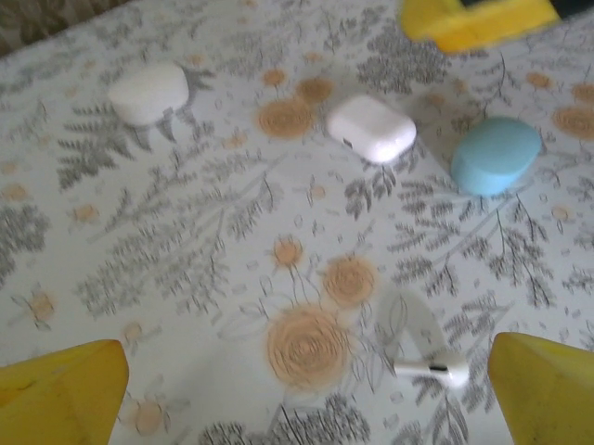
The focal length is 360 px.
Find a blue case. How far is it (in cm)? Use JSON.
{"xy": [494, 154], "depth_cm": 21.4}
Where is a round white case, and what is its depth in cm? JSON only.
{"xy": [149, 91], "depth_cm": 26.4}
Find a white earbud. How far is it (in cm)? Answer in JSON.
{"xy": [429, 372], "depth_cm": 15.8}
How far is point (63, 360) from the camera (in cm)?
7.6
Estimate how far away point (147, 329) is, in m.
0.18
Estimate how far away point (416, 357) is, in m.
0.17
